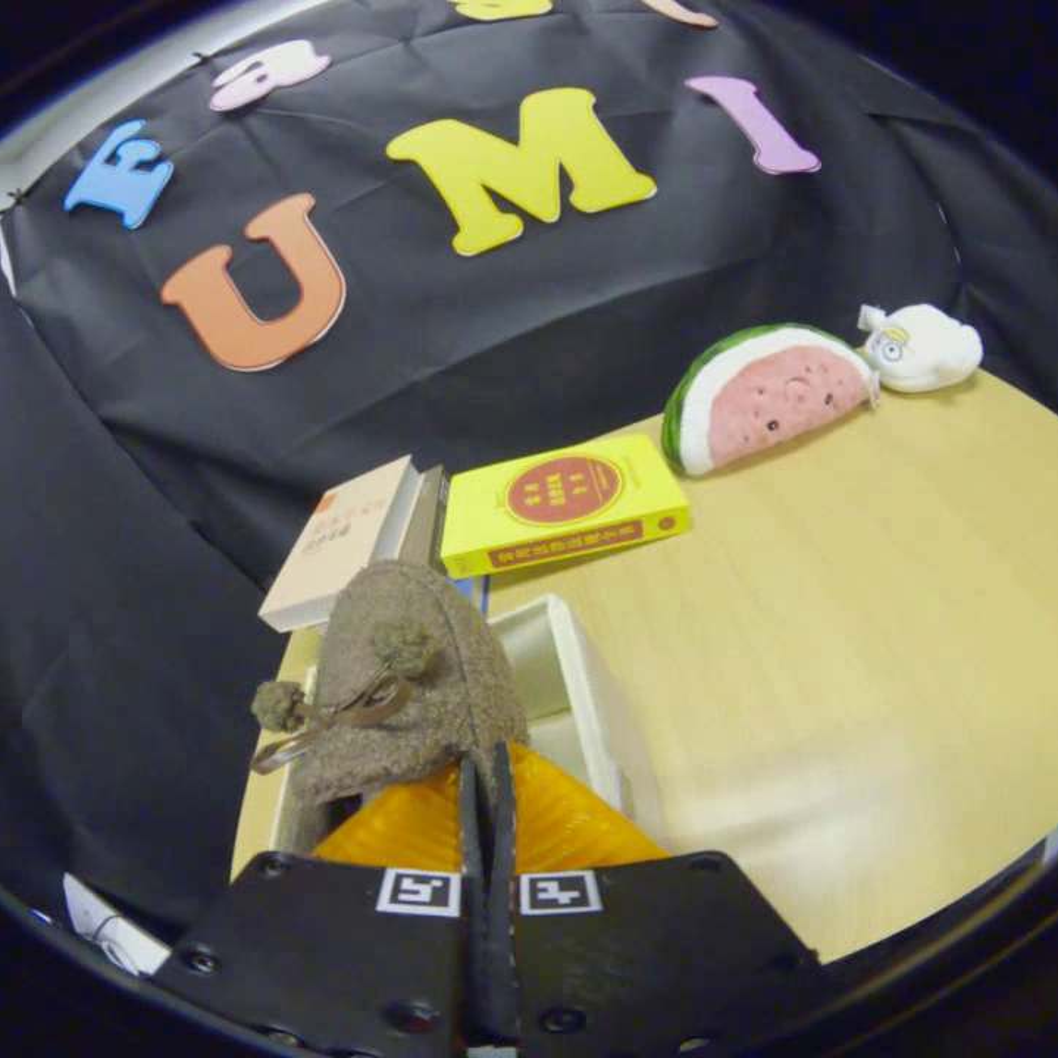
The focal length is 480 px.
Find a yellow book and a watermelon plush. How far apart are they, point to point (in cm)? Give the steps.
Yellow book: pixel (573, 501), depth ≈ 52.4 cm
Watermelon plush: pixel (776, 379), depth ≈ 45.8 cm
Difference across the image ≈ 29.1 cm
Depth difference = 52.4 − 45.8 = 6.6 cm
Total distance = √(difference across the image² + depth difference²) = √(29.1² + 6.6²) = 29.8 cm
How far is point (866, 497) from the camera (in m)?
0.41
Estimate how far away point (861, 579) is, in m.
0.34
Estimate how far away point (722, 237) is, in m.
0.56
